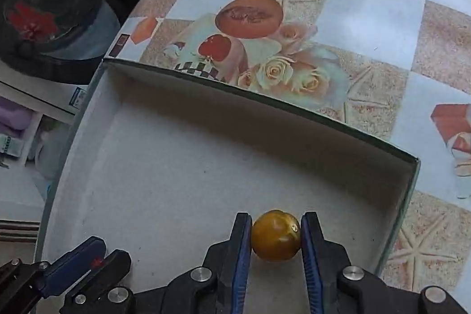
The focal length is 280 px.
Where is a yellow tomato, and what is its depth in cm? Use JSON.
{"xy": [276, 235], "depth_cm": 10.7}
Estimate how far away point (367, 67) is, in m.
0.15
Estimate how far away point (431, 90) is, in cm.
13.6
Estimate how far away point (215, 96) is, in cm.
14.8
